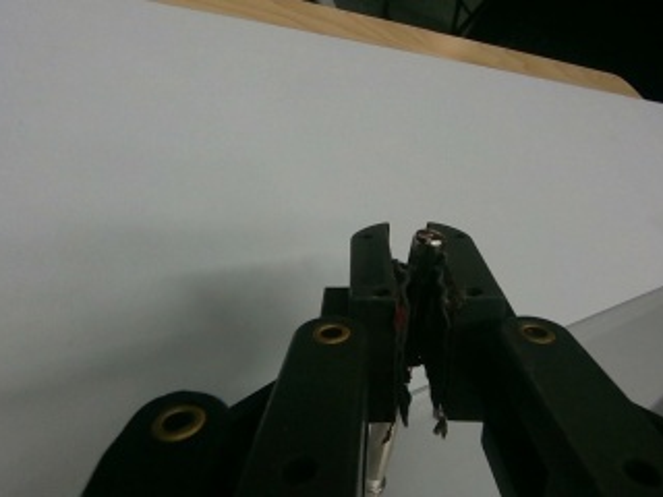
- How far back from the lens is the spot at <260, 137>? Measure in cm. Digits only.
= 17.6
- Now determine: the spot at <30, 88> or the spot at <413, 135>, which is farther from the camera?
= spot at <413, 135>
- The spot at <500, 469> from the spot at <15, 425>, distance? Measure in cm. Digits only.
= 9.5
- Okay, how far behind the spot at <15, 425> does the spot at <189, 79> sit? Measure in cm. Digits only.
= 8.2
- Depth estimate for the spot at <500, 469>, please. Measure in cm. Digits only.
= 6.9
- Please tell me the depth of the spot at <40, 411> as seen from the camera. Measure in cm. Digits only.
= 10.0
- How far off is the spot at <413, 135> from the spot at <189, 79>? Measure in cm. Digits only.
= 10.5
